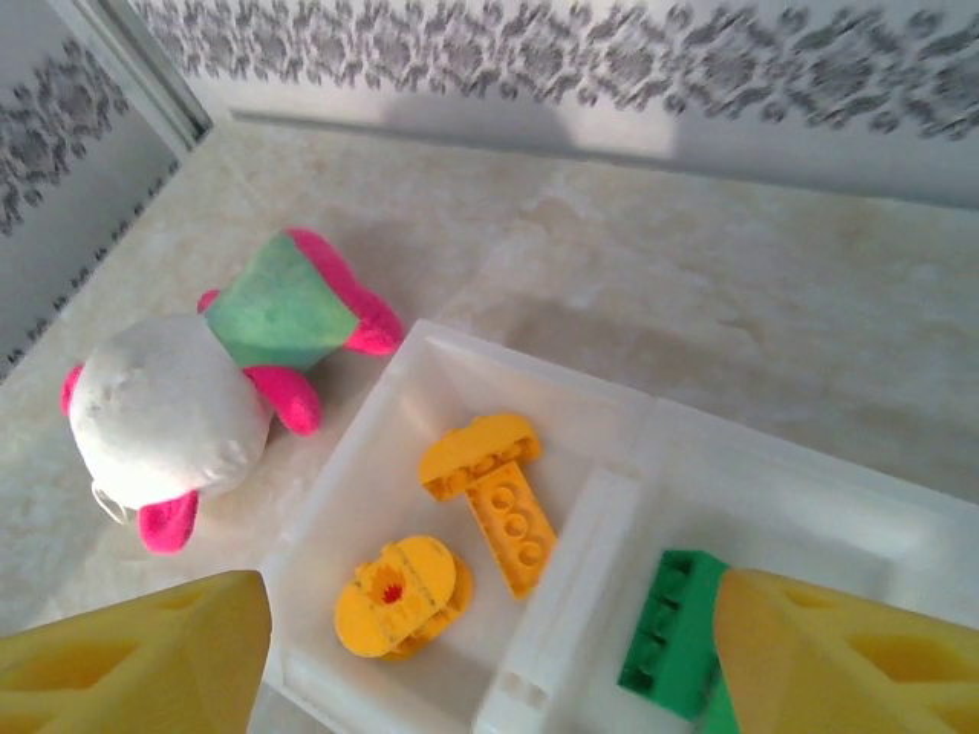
**Question:** L/R offset to the plush toy at column 170, row 415 from the tips? Reply in plain English.
**Answer:** Roughly 0.168 meters left for the plush toy at column 170, row 415.

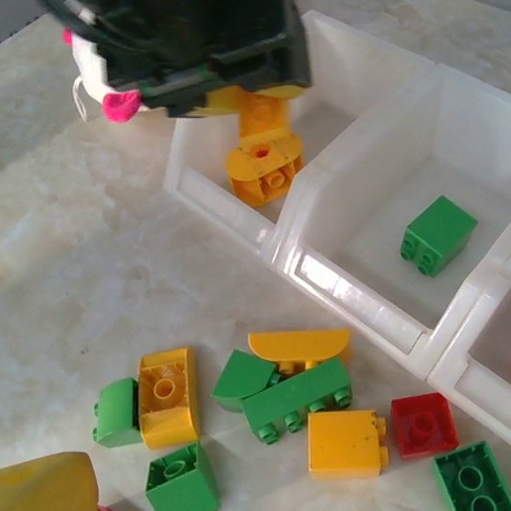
**Question:** L/R offset to the loose legos at column 347, row 442 from the tips? Reply in plain English.
**Answer:** Roughly 0.016 meters right for the loose legos at column 347, row 442.

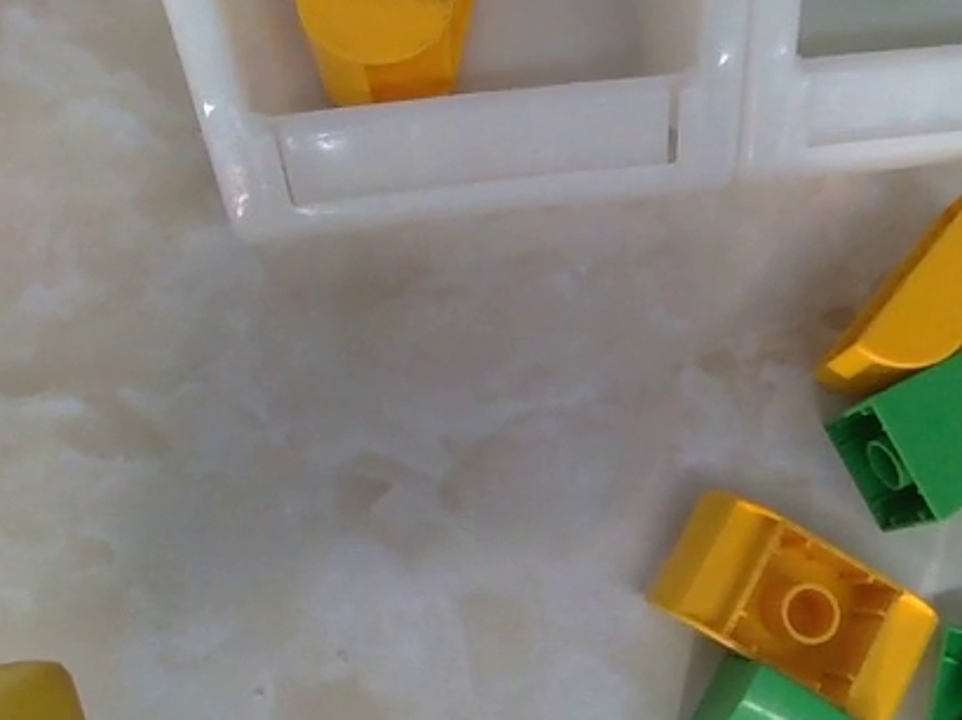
**Question:** L/R offset to the yellow brick at column 789, row 610 from the tips? Reply in plain English.
**Answer:** Roughly 0.057 meters right for the yellow brick at column 789, row 610.

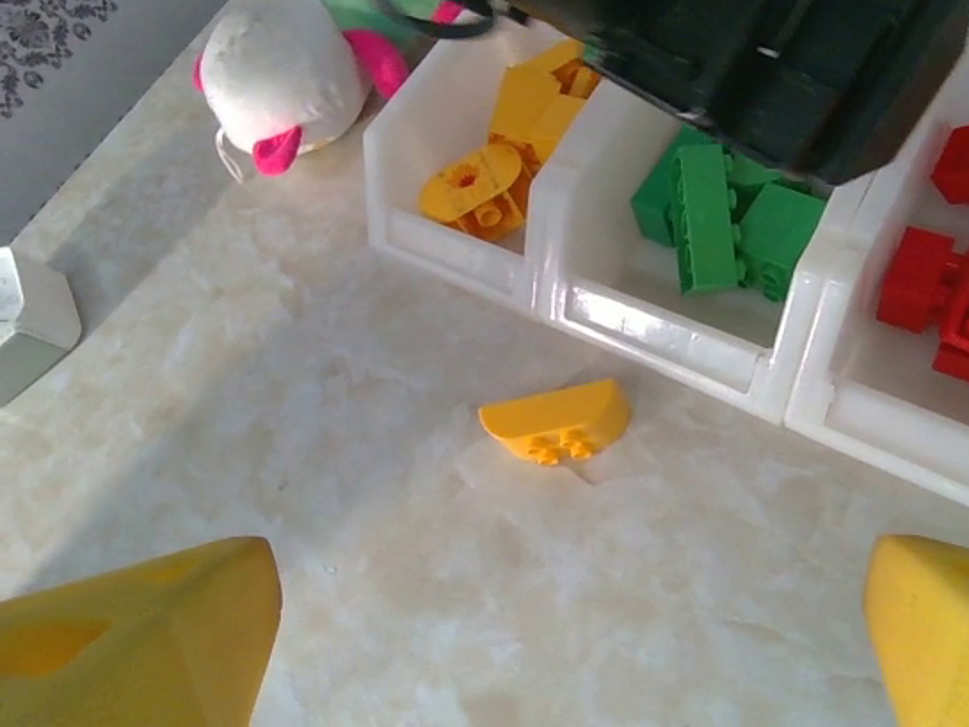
**Question:** L/R offset to the bins at column 656, row 336 from the tips? Tell me briefly.
**Answer:** Roughly 0.037 meters right for the bins at column 656, row 336.

